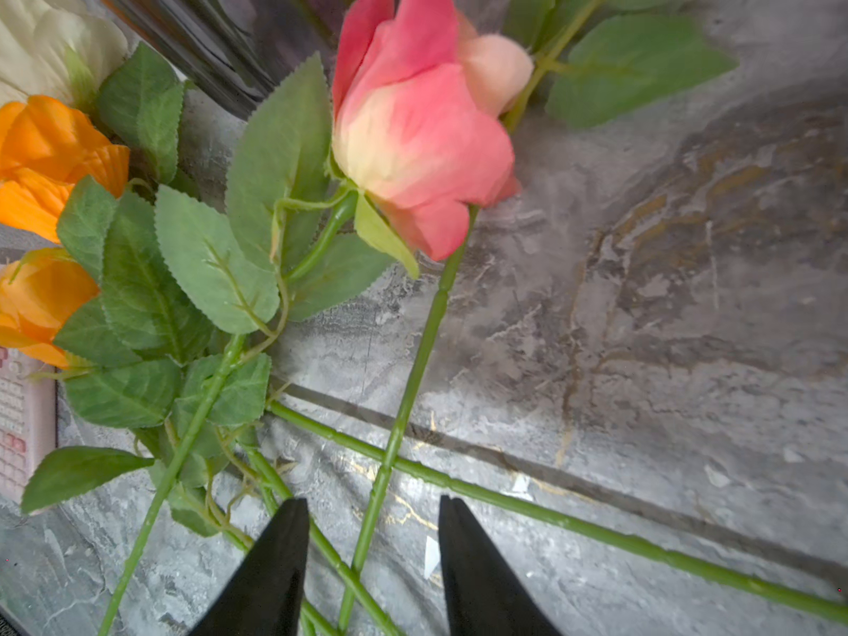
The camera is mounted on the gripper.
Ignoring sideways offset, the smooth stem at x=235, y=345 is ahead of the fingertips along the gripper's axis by 0.059 m.
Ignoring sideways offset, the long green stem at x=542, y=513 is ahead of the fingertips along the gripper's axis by 0.029 m.
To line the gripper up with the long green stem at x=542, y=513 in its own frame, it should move 0.064 m right and 0.038 m down.
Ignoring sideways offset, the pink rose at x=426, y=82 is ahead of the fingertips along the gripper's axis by 0.042 m.
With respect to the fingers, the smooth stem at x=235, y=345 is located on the left.
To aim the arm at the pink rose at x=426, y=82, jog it 0.012 m right and 0.096 m up.
